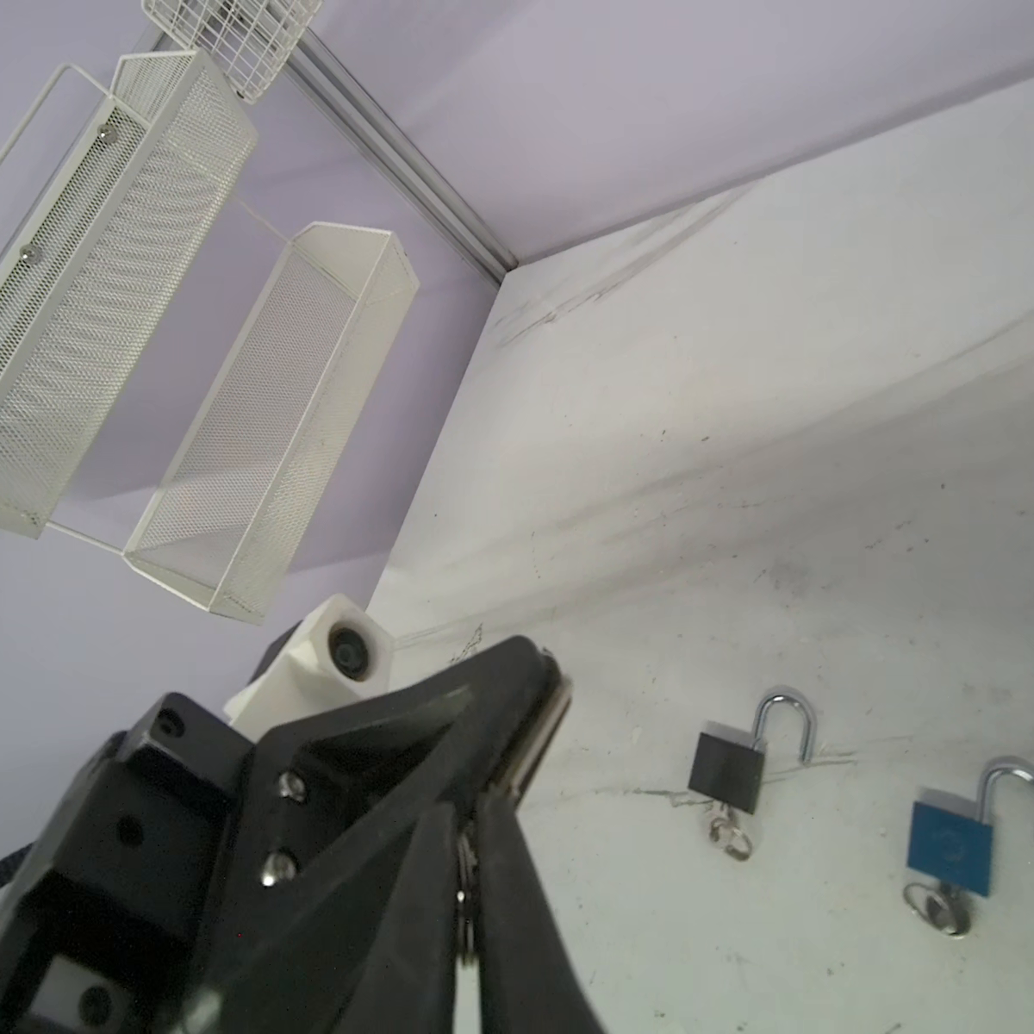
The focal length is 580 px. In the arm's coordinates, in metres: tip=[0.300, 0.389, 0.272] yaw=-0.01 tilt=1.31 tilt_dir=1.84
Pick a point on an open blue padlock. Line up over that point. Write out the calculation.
Open blue padlock: at (951, 845)
Spot straight below the gripper: (921, 952)
Error right in the image ≈ 0.027 m
Error up in the image ≈ 0.029 m
Image right, in the arm's axes = (cos(yaw), sin(yaw)) = (cos(-0.01), sin(-0.01)) = (1.000, -0.010)
Image up, in the arm's axes = (-sin(yaw), cos(yaw)) = (0.010, 1.000)
Move = error right * image right + error up * image up = 0.027 * (1.000, -0.010) + 0.029 * (0.010, 1.000) = (0.027, 0.029) m
Goal = tip + move = (0.300, 0.389) + (0.027, 0.029) = (0.327, 0.418) m
Length of the move = sqrt(0.027^2 + 0.029^2) = 0.040 m
Lined up before moving (within 0.02 m)? 0.040 >= 0.02, so no
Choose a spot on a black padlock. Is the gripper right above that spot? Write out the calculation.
Black padlock: at (727, 769)
Spot straight below the gripper: (921, 952)
Error right in the image ≈ -0.050 m
Error up in the image ≈ 0.074 m
Image right, in the arm's axes = (cos(yaw), sin(yaw)) = (cos(-0.01), sin(-0.01)) = (1.000, -0.010)
Image up, in the arm's axes = (-sin(yaw), cos(yaw)) = (0.010, 1.000)
Move = error right * image right + error up * image up = -0.050 * (1.000, -0.010) + 0.074 * (0.010, 1.000) = (-0.049, 0.074) m
Goal = tip + move = (0.300, 0.389) + (-0.049, 0.074) = (0.251, 0.463) m
Length of the move = sqrt((-0.049)^2 + 0.074^2) = 0.089 m
Lined up (within 0.02 m)? 0.089 >= 0.02, so no
